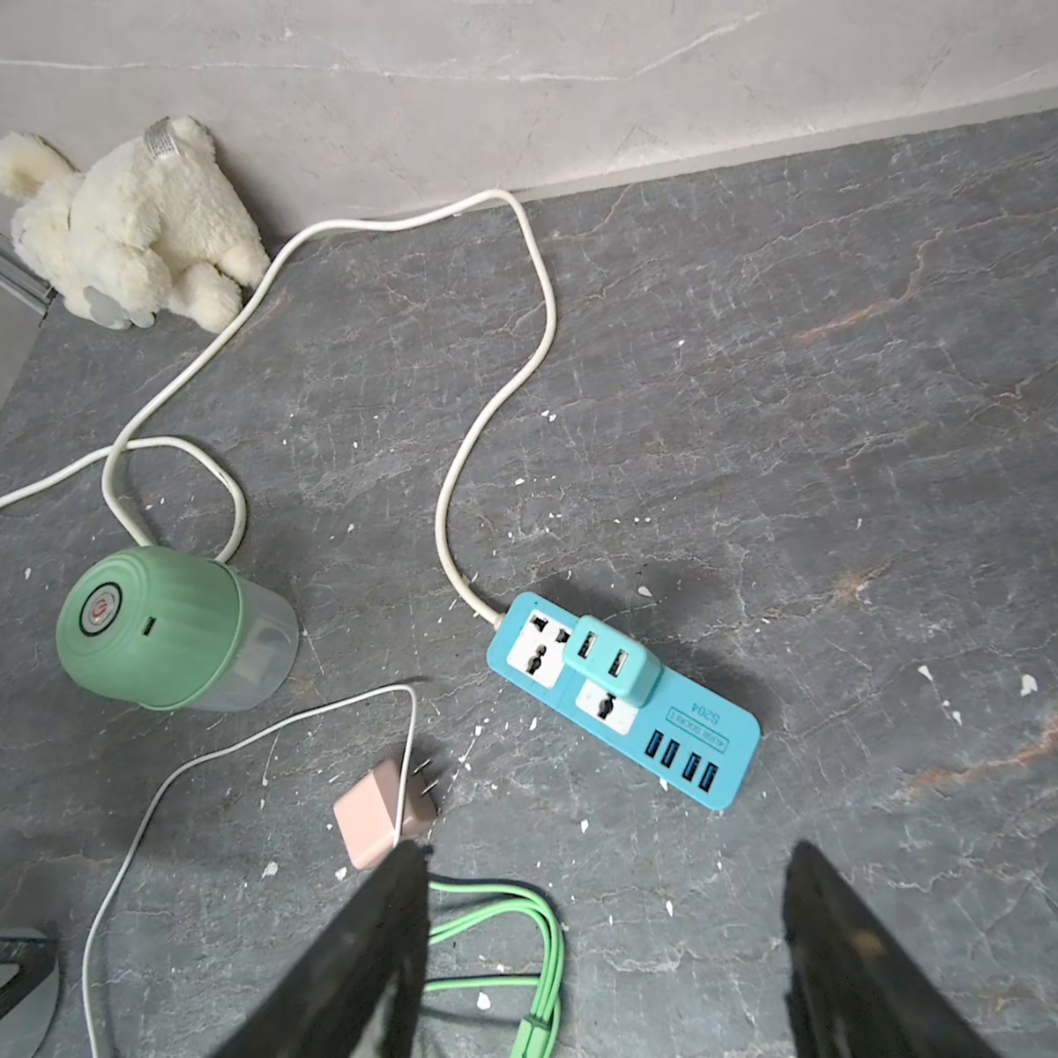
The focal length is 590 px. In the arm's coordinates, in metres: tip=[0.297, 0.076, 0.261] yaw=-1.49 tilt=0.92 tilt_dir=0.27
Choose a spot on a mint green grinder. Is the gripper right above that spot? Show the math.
Mint green grinder: pixel (169, 633)
Spot straight below the gripper: (725, 838)
Offset right in the image ≈ -0.291 m
Offset up in the image ≈ 0.092 m
Image right, in the arm's axes = (cos(yaw), sin(yaw)) = (cos(-1.49), sin(-1.49)) = (0.081, -0.997)
Image up, in the arm's axes = (-sin(yaw), cos(yaw)) = (0.997, 0.081)
Move = offset right * image right + offset up * image up = -0.291 * (0.081, -0.997) + 0.092 * (0.997, 0.081) = (0.068, 0.298) m
Target = tip + move = (0.297, 0.076) + (0.068, 0.298) = (0.365, 0.374) m
Length of the move = sqrt(0.068^2 + 0.298^2) = 0.306 m
Lined up (within 0.02 m)? 0.306 >= 0.02, so no
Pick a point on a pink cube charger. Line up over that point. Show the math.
Pink cube charger: pixel (363, 809)
Spot straight below the gripper: (725, 838)
Offset right in the image ≈ -0.203 m
Offset up in the image ≈ 0.010 m
Image right, in the arm's axes = (cos(yaw), sin(yaw)) = (cos(-1.49), sin(-1.49)) = (0.081, -0.997)
Image up, in the arm's axes = (-sin(yaw), cos(yaw)) = (0.997, 0.081)
Move = offset right * image right + offset up * image up = -0.203 * (0.081, -0.997) + 0.010 * (0.997, 0.081) = (-0.006, 0.203) m
Target = tip + move = (0.297, 0.076) + (-0.006, 0.203) = (0.291, 0.279) m
Length of the move = sqrt((-0.006)^2 + 0.203^2) = 0.203 m
Already lined up (within 0.02 m)? 0.203 >= 0.02, so no
